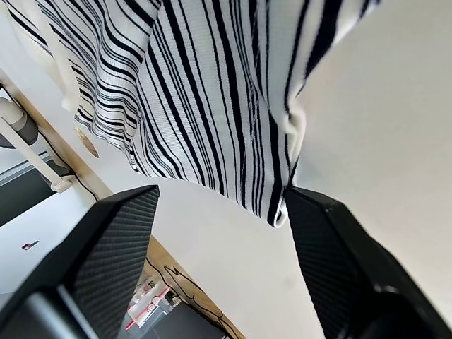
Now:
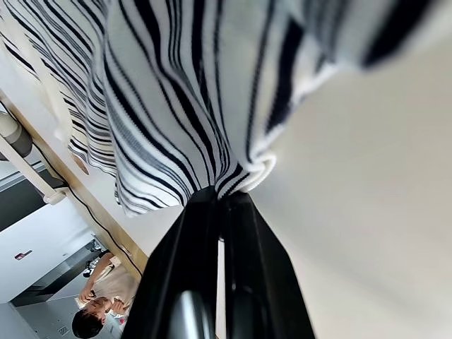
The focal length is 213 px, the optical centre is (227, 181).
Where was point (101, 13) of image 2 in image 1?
out of view
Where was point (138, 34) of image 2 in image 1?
out of view
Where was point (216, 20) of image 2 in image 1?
out of view
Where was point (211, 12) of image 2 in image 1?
out of view
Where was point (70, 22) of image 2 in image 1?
out of view
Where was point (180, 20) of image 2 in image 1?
out of view
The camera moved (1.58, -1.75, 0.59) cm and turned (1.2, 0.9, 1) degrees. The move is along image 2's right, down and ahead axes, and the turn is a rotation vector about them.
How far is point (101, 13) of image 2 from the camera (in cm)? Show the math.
Same point in image 1: out of view, so can't triangulate
Depth by eye ≈ 8.8 cm
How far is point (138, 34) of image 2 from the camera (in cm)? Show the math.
Same point in image 1: out of view, so can't triangulate
Depth by eye ≈ 7.6 cm
